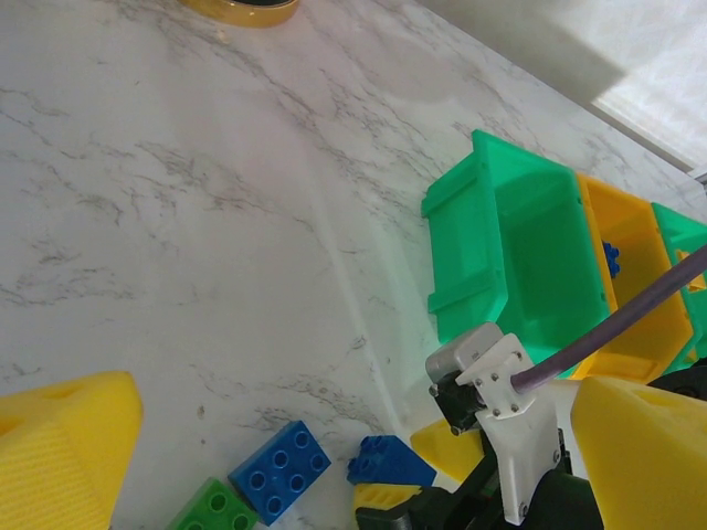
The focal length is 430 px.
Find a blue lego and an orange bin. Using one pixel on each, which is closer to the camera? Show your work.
Blue lego: pixel (283, 468), depth ≈ 23.8 cm
Orange bin: pixel (622, 221), depth ≈ 45.3 cm
Depths: 23.8 < 45.3
Closer: blue lego
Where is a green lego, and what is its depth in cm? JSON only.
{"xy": [214, 507], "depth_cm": 21.7}
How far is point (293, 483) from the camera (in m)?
0.238
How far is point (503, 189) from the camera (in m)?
0.402
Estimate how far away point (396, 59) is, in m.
0.453
